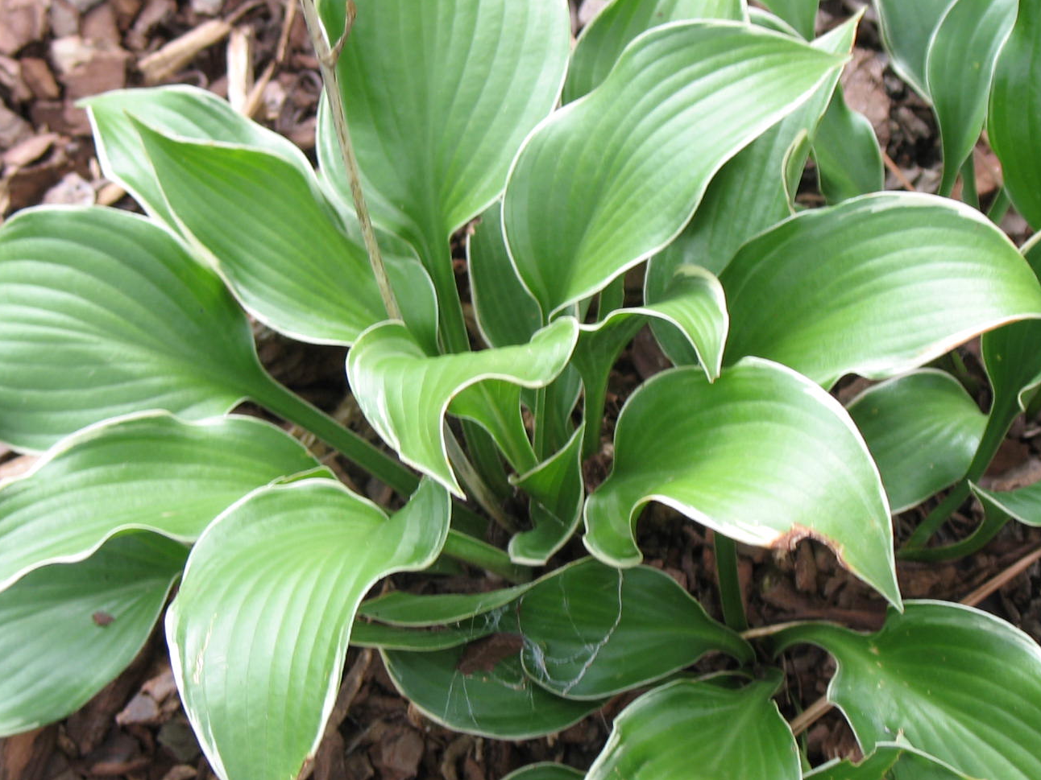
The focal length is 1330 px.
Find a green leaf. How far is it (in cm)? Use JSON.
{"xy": [71, 330], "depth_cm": 45.0}
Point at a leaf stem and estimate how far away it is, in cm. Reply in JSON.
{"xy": [335, 435], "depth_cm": 49.1}
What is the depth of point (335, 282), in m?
0.458
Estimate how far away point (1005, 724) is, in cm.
40.2
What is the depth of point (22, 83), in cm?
61.4
